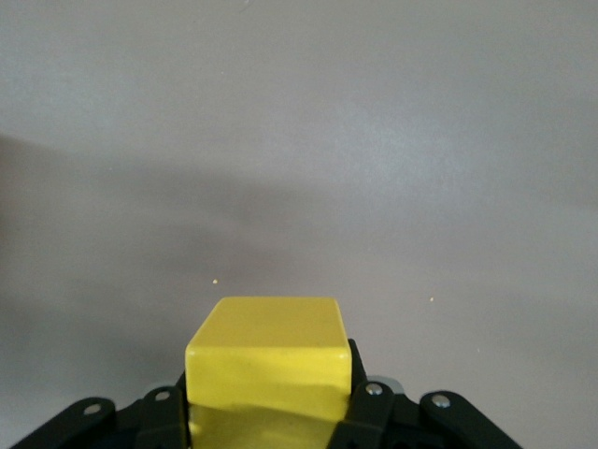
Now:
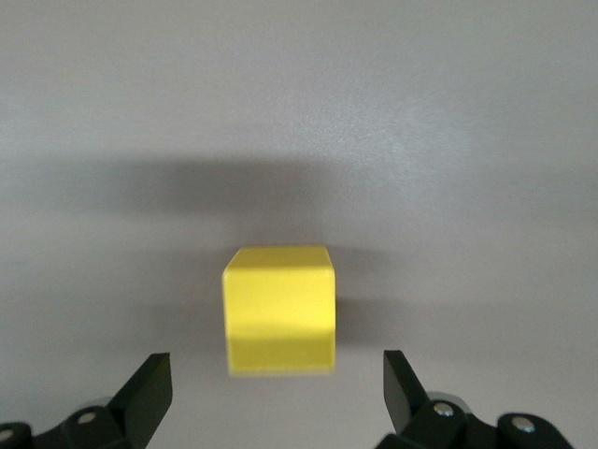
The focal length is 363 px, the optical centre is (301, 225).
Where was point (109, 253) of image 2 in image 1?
[310, 142]
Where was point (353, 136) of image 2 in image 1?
[452, 102]
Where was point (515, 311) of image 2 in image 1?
[520, 213]
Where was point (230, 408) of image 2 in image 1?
[353, 242]
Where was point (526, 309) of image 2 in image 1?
[526, 213]
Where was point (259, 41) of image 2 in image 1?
[414, 46]
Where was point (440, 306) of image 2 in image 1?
[480, 203]
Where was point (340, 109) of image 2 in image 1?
[448, 88]
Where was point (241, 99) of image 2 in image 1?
[398, 74]
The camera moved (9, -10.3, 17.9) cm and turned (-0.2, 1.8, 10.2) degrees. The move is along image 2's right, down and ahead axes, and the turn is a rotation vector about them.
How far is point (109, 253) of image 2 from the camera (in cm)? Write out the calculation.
Match in image 1: (310, 142)
Lens distortion: small
Without the rotation = (310, 142) rotated by (0.2, -1.8, -10.2) degrees = (284, 141)
Shift in x = 284 - 109 = 175 px
Pixels from centre = 284 - 301 = -17 px
Depth = (focal length · move right - pixels from centre · move ahead) / shift = (363 · 9 - (-17) · 17.9) / 175 = (3267 - (-304.3)) / 175 = 3571.3 / 175 = 20.4 cm
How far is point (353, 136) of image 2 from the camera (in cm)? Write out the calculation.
Match in image 1: (452, 102)
Lens distortion: small
Without the rotation = (452, 102) rotated by (0.2, -1.8, -10.2) degrees = (415, 78)
Shift in x = 415 - 353 = 62 px
Pixels from centre = 415 - 301 = 114 px
Depth = (focal length · move right - pixels from centre · move ahead) / shift = (363 · 9 - 114 · 17.9) / 62 = (3267 - 2040.6) / 62 = 1226.4 / 62 = 19.8 cm
